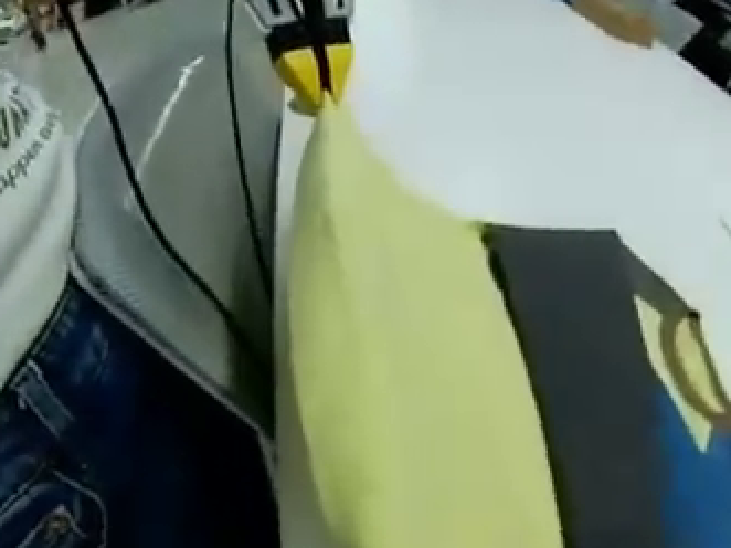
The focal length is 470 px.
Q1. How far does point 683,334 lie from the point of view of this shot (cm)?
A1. 35.7 centimetres

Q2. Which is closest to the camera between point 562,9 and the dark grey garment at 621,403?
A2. the dark grey garment at 621,403

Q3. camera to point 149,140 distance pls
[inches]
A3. 12.0 inches

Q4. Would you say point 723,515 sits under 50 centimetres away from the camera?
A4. yes

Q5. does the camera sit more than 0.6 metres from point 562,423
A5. no

